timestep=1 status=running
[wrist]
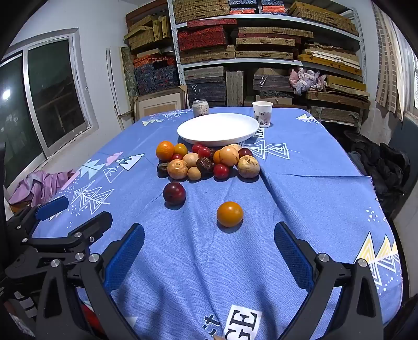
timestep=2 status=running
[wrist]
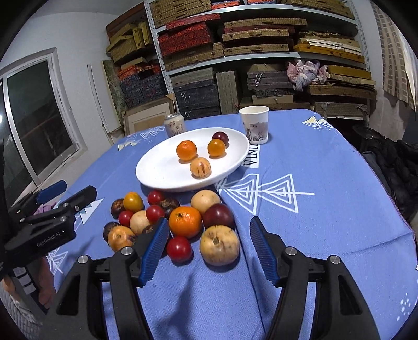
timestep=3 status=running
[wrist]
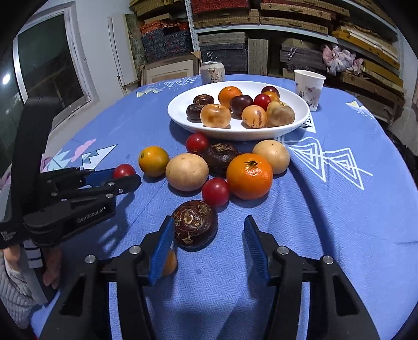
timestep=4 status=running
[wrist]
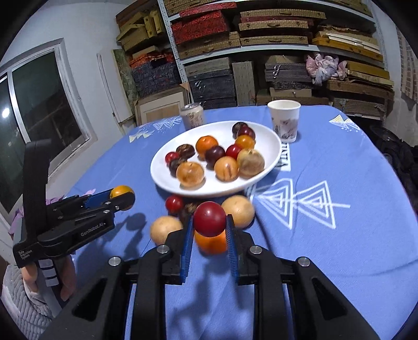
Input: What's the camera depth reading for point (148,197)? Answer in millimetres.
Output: 286
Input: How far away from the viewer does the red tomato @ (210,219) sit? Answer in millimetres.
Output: 116
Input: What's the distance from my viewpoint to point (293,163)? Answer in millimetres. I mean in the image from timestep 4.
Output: 265
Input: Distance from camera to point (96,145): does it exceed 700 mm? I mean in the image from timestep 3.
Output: Nope
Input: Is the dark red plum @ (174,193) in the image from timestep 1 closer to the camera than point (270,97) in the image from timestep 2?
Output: Yep
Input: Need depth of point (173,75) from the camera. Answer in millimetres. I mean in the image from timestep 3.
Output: 1182
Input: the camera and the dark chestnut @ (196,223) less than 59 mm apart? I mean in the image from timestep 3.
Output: Nope
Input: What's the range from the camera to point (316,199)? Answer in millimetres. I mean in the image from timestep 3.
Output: 127
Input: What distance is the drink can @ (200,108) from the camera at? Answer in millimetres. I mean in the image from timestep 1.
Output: 592
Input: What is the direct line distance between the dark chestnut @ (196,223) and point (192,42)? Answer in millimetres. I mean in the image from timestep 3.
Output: 1481
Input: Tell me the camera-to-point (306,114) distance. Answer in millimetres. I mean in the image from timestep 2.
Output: 461
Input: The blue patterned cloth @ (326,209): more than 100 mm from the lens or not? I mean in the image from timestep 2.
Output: Yep
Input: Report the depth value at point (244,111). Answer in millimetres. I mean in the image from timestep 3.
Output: 220
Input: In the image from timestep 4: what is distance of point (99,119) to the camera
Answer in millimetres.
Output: 1152
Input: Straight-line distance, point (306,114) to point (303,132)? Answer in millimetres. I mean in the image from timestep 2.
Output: 157
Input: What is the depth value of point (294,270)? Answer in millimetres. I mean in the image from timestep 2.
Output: 57
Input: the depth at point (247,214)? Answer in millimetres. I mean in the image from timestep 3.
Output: 145
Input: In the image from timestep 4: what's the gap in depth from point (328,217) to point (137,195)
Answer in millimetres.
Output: 134
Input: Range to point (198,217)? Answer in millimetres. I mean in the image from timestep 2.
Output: 201
